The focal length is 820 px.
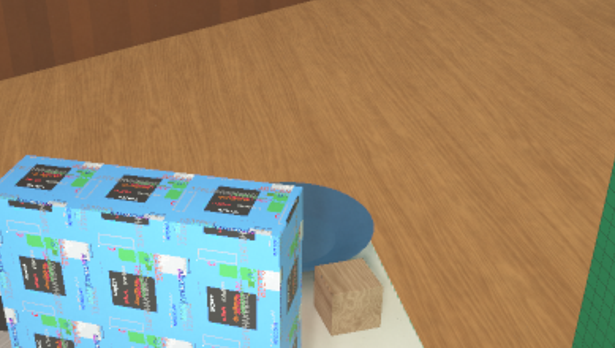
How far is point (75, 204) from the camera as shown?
0.46 metres

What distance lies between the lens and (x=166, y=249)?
0.45m

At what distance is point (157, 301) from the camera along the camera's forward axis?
1.556 ft

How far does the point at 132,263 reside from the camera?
0.47 metres

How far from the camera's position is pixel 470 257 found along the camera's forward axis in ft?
7.30

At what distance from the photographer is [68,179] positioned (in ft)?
1.60
